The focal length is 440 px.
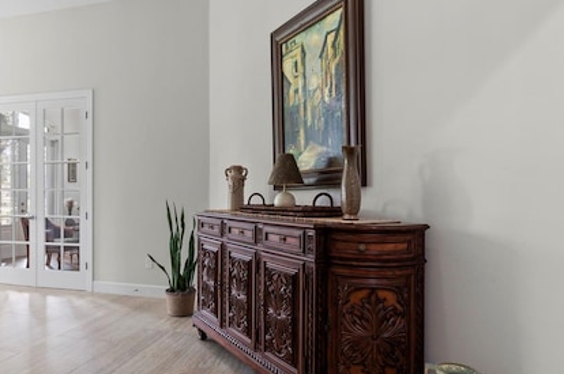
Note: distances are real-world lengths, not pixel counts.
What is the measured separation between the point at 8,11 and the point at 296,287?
531 cm

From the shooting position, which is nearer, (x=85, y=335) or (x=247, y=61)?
(x=85, y=335)

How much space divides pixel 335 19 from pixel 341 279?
1701mm

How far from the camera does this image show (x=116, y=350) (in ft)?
10.3

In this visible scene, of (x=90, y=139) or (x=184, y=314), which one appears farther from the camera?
(x=90, y=139)

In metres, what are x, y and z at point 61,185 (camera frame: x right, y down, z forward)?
(-2.73, -0.02, 5.25)

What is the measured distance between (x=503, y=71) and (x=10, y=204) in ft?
18.5

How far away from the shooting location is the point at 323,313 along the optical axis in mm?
2125

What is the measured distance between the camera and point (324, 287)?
2.14 meters

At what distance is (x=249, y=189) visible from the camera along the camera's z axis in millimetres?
4022

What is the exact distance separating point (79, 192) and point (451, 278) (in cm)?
447

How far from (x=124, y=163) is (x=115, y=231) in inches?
32.0

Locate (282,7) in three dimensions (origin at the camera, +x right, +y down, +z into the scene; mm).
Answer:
(-8, -1410, 3610)

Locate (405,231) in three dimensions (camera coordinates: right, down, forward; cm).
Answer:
(56, 21, 209)

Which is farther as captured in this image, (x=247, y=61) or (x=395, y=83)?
(x=247, y=61)

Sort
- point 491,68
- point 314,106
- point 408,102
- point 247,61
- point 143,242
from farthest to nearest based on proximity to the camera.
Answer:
point 143,242 → point 247,61 → point 314,106 → point 408,102 → point 491,68

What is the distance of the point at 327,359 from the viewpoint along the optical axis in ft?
6.91

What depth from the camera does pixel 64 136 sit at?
17.3 feet

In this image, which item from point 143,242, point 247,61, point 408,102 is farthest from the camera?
point 143,242

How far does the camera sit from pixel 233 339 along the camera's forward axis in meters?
2.83

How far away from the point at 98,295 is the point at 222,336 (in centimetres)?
257

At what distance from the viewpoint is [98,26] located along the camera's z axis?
519cm

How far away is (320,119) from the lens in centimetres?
306
